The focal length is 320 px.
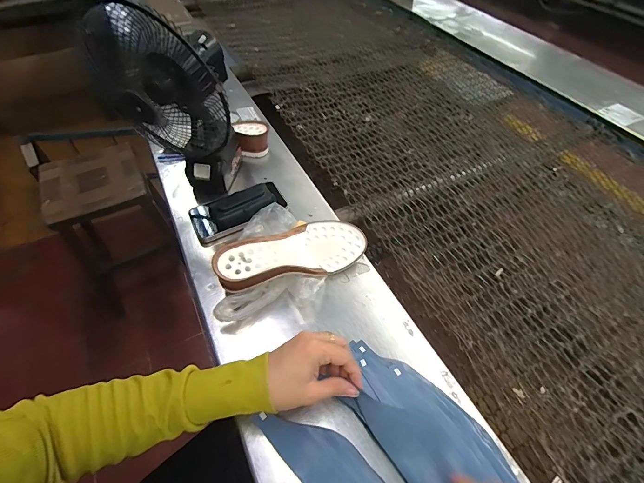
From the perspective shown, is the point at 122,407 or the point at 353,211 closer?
the point at 122,407

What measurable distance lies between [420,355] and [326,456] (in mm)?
169

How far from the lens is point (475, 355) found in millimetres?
468

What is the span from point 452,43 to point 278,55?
1.997 feet

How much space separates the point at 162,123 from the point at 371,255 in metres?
0.506

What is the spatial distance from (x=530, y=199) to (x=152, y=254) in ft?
4.248

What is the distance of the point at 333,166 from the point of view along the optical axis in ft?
2.272

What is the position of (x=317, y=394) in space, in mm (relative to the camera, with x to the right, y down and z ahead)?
(-5, 151, 323)

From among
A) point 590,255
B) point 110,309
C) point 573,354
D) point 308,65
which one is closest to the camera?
point 573,354

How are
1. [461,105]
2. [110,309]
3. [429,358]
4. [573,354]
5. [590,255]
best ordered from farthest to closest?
[110,309] → [461,105] → [590,255] → [573,354] → [429,358]

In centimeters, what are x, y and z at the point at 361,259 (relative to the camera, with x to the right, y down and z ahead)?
(6.3, 2.9, 52.4)

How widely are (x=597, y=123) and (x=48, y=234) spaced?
2.072 metres

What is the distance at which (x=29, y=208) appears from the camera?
4.972ft

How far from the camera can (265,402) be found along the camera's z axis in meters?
0.315

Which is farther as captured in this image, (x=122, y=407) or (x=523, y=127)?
(x=523, y=127)

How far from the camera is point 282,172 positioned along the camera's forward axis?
648 mm

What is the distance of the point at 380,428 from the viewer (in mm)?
343

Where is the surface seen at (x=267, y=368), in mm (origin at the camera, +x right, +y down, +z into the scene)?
(-55, 127, 323)

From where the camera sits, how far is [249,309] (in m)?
0.433

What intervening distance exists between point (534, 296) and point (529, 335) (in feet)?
0.248

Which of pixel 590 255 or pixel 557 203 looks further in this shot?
pixel 557 203

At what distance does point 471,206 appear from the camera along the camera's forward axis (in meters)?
0.651

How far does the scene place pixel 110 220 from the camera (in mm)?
1453
